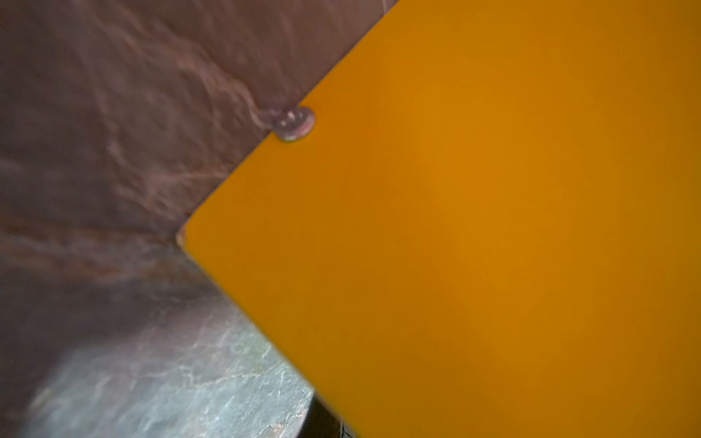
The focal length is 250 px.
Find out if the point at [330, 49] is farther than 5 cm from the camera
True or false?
True.
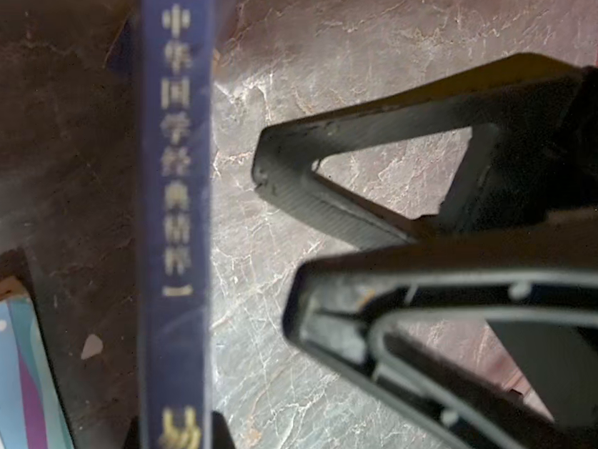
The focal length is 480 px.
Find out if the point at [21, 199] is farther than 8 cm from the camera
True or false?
True.
